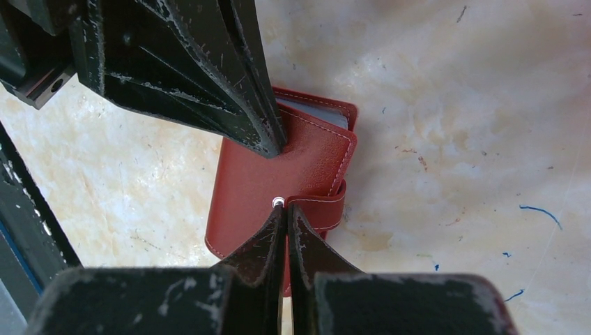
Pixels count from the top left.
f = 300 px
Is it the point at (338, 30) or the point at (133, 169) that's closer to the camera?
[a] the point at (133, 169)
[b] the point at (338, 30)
[b]
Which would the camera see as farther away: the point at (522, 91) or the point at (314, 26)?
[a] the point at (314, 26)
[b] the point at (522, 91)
[a]
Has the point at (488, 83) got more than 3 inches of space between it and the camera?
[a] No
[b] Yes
[b]
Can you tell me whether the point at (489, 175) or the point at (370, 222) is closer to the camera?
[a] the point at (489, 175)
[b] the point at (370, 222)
[a]
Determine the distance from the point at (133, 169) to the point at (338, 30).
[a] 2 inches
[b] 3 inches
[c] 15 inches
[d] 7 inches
[d]
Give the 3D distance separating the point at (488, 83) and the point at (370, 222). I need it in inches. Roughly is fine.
4 inches
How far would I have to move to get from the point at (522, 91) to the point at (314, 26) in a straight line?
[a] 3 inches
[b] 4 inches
[b]
